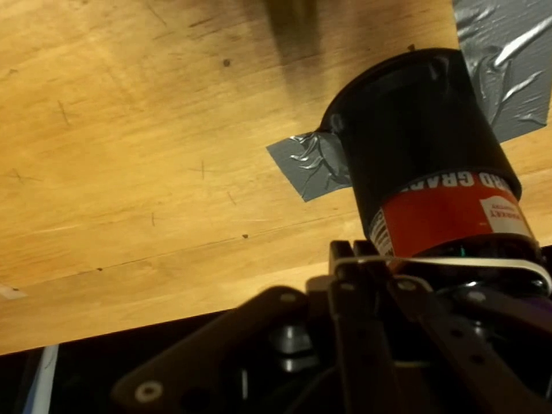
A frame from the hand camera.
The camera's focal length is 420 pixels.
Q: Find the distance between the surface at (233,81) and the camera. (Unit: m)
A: Approximately 0.224 meters.
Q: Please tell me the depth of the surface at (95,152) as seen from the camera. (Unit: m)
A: It's about 0.256 meters away.
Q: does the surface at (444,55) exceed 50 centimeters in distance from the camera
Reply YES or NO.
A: NO
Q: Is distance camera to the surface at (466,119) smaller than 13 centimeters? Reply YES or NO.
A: NO
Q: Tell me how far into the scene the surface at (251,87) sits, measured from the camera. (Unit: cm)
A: 22.9 centimeters, roughly.
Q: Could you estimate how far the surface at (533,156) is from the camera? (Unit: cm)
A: Looks like 30.9 centimeters.
